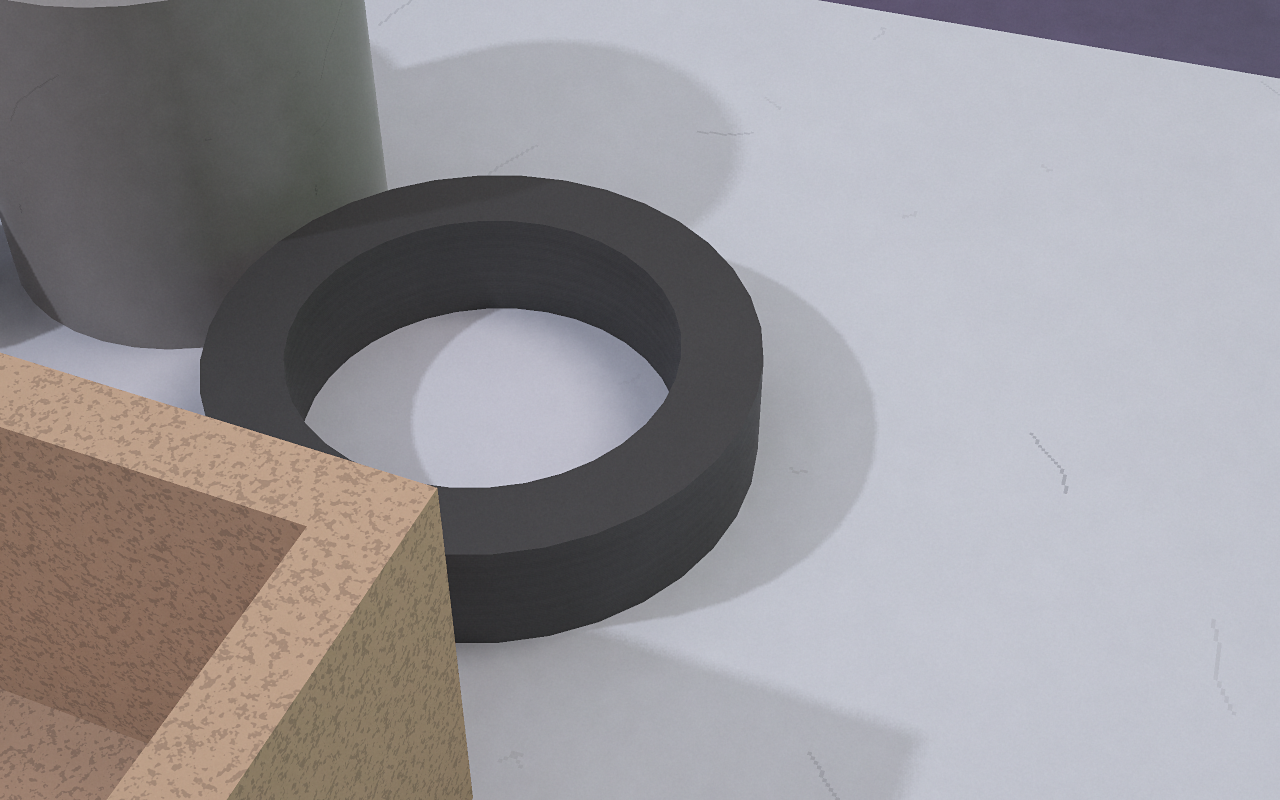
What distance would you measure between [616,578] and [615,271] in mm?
76

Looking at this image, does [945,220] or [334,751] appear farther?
[945,220]

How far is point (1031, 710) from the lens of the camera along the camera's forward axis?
0.31m

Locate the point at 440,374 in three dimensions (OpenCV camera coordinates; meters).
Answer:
(-0.042, -0.005, 0.367)

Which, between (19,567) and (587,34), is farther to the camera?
(587,34)

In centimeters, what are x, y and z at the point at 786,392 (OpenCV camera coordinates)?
(3.0, -0.2, 36.3)

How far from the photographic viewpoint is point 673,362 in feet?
1.17

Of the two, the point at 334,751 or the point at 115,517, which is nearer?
the point at 334,751

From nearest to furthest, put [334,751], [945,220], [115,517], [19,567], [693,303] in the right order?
[334,751], [115,517], [19,567], [693,303], [945,220]

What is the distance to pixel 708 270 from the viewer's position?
0.35m

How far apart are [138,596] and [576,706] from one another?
0.08m

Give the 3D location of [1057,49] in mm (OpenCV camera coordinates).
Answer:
(108, -91, 456)

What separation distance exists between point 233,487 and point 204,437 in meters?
0.01

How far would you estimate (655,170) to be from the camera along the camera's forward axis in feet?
1.37

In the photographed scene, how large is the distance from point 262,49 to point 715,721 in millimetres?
151

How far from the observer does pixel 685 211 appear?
16.03 inches

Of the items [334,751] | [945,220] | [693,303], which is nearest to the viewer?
[334,751]

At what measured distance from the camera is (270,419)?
0.32m

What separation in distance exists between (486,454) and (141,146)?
0.09 m

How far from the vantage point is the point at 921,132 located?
430mm

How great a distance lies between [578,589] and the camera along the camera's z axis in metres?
0.31

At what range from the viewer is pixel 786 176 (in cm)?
41.7

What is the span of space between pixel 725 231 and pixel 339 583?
0.19 meters
